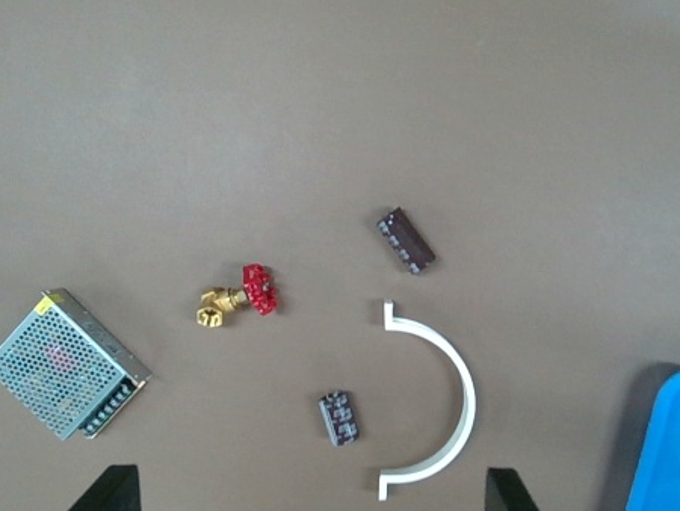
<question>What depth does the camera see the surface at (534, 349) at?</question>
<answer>approx. 22.7 in</answer>
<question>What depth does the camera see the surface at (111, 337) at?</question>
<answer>approx. 23.5 in</answer>
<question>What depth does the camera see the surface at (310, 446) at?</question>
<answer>approx. 23.5 in</answer>
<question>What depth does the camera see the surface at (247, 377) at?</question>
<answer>approx. 23.5 in</answer>
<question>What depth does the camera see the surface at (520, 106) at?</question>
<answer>approx. 22.3 in</answer>
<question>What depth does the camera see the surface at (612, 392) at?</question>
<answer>approx. 22.6 in</answer>
